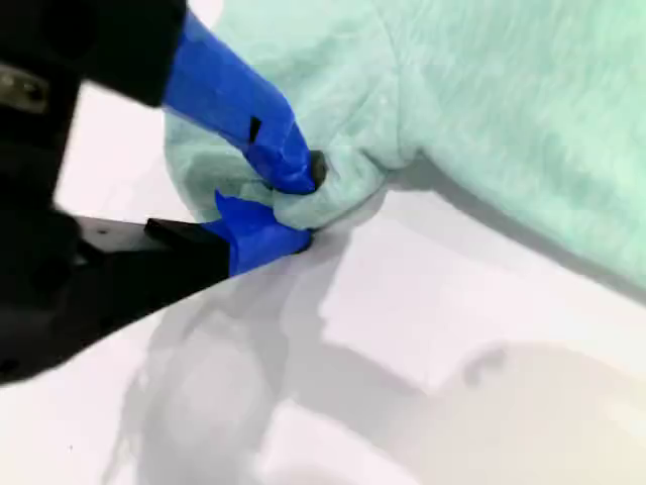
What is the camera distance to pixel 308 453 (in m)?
0.127

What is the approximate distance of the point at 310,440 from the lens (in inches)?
5.01

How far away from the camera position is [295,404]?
5.18 inches

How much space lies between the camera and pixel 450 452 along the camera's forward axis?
103 mm

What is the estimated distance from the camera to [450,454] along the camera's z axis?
10.3 cm

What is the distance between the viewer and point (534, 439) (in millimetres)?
94

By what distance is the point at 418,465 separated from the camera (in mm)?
107

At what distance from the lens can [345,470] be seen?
0.390 feet

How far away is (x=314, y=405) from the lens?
0.128 meters
